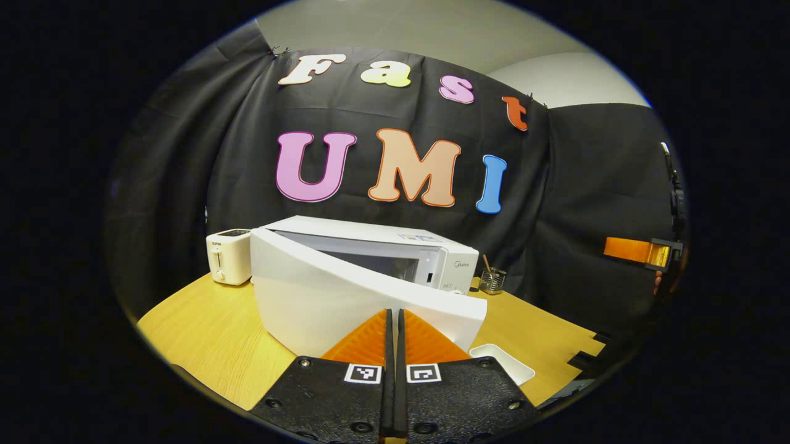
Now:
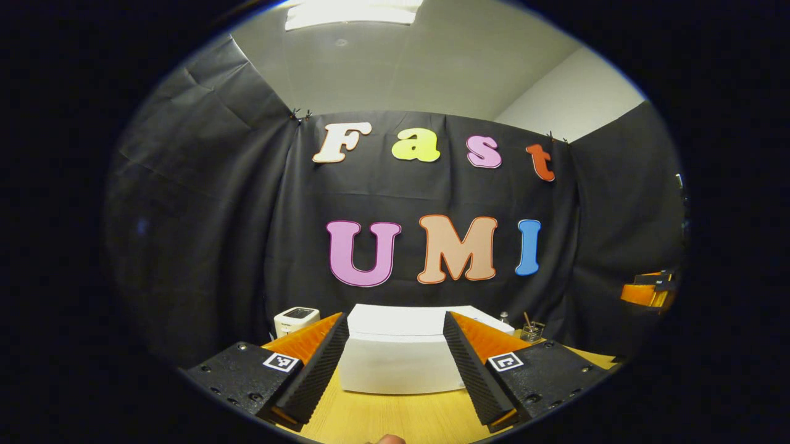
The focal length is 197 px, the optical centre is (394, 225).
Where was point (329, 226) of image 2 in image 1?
[281, 137]
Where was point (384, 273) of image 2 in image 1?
[332, 186]
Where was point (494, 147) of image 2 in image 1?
[468, 87]
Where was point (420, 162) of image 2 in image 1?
[388, 86]
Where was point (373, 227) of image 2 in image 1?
[326, 137]
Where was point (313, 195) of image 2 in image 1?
[271, 112]
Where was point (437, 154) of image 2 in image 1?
[407, 82]
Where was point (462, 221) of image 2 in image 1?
[424, 141]
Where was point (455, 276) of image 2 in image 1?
[410, 197]
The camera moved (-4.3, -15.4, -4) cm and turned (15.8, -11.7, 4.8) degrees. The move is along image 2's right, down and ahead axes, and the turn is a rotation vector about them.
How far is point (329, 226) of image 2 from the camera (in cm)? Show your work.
Match in image 1: (281, 137)
Lens distortion: too large to triangulate
Depth by eye ≈ 77.5 cm
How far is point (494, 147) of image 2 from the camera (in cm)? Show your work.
Match in image 1: (468, 87)
Lens distortion: too large to triangulate
Depth by eye ≈ 85.0 cm
